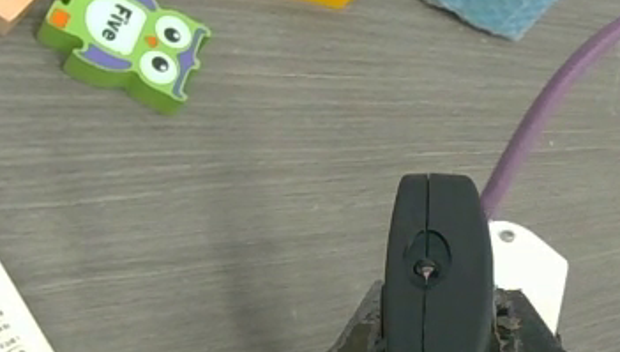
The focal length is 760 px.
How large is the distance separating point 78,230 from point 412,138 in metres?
0.211

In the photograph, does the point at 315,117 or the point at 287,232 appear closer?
the point at 287,232

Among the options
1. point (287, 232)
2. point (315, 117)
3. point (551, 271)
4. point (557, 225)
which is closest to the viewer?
point (551, 271)

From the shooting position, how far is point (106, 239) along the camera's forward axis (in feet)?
1.207

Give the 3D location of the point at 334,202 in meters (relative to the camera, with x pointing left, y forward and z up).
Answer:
(-0.016, 0.437, -0.015)

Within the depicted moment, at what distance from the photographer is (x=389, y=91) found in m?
0.489

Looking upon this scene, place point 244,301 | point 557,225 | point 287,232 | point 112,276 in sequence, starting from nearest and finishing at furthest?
point 112,276
point 244,301
point 287,232
point 557,225

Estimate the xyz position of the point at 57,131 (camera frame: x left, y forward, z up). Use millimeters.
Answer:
(111, 375, 19)

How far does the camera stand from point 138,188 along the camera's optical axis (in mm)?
384

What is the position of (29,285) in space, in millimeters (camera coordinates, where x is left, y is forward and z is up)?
(114, 345, -46)

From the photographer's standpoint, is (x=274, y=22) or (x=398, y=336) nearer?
(x=398, y=336)

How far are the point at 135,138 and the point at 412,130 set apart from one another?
17.6cm

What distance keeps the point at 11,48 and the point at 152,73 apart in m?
0.060

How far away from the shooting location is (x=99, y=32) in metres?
0.383

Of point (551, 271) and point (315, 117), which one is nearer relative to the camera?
point (551, 271)

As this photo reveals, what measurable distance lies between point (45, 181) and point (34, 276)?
43mm

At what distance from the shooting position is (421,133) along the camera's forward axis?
0.490 m

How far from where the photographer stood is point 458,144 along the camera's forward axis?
504 mm

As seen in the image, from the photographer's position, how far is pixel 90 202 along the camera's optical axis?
37.1 cm

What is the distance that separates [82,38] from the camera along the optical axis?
37.7 cm

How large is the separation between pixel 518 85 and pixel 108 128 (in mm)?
305

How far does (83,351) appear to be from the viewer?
34.5cm

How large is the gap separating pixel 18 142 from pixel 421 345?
1.007 feet
